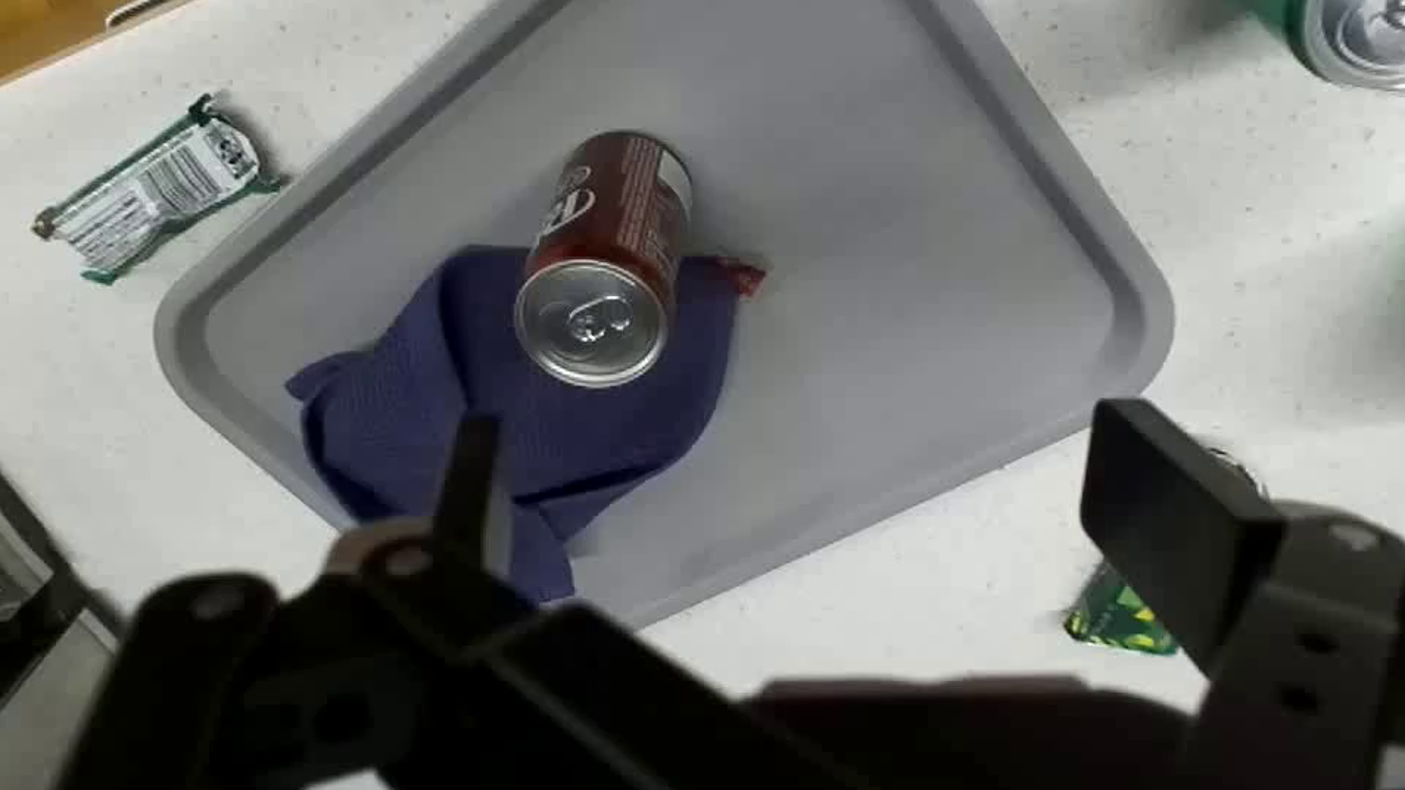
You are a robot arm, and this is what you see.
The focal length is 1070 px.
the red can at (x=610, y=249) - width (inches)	2.0
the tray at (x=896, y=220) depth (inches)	17.7
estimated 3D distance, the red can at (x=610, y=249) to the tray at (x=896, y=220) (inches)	5.8
